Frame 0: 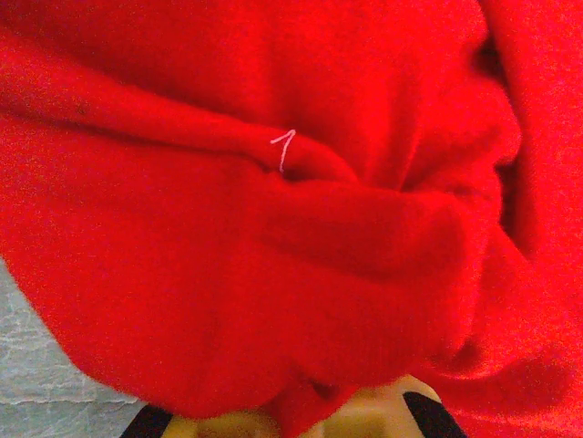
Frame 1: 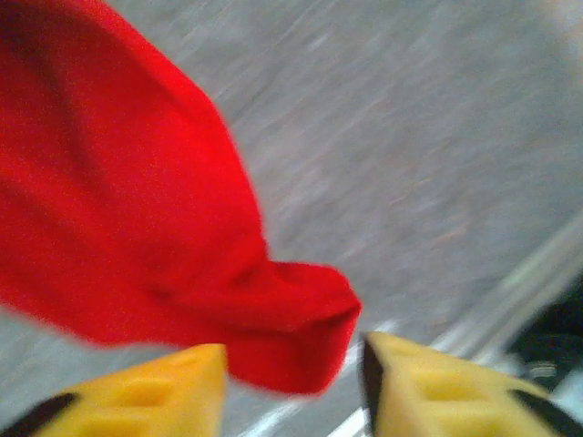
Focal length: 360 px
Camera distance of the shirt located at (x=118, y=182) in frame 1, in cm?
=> 28.9 cm
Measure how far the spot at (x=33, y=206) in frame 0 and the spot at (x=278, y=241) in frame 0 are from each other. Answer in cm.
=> 6.1 cm
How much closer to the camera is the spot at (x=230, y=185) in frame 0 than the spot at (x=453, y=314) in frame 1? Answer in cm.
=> 28.2 cm
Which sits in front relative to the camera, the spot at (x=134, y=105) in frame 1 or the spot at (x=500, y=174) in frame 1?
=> The spot at (x=134, y=105) in frame 1
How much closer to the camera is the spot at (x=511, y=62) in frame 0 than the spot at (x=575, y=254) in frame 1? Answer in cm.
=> 32.4 cm
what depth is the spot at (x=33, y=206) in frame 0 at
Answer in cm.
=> 8.8 cm
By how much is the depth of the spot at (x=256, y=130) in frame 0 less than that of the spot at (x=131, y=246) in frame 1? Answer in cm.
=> 19.7 cm
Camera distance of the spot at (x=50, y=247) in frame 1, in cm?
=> 27.1 cm
